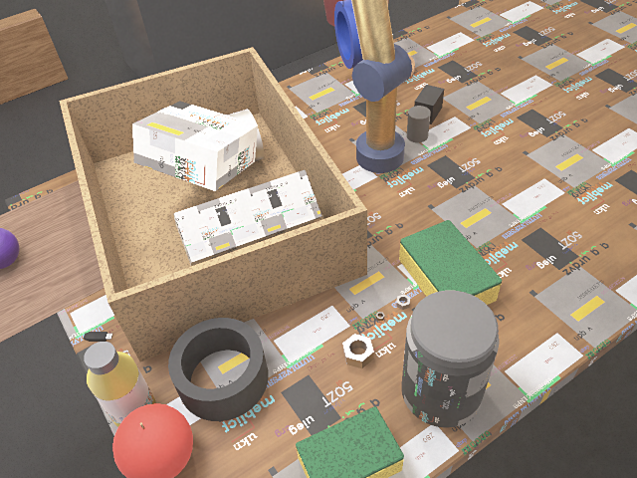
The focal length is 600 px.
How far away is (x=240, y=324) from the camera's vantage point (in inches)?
26.90

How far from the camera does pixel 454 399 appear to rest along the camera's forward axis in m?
0.585

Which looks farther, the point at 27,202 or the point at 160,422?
the point at 27,202

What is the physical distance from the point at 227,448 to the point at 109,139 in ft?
1.761

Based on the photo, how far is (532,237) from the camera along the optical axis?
80.6 centimetres

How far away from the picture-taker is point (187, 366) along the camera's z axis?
2.232 ft

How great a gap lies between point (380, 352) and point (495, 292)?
0.514 feet

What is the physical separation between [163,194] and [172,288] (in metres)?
0.289

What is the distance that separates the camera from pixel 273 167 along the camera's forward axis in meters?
0.926

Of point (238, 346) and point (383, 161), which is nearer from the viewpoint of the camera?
point (238, 346)

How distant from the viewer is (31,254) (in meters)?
0.839

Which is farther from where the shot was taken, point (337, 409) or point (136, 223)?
point (136, 223)

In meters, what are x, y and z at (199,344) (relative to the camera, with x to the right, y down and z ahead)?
(-0.136, 0.120, 0.689)

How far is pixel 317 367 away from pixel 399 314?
124mm

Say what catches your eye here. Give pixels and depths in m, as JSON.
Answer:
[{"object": "sponge", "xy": [352, 449], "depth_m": 0.591}, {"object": "cylinder", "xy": [418, 123], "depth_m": 0.923}, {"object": "box", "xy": [194, 144], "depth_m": 0.718}]

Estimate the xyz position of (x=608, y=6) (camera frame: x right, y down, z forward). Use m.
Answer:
(0.577, -0.462, 1.195)

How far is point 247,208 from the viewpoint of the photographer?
721 mm

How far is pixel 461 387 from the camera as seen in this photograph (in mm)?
567
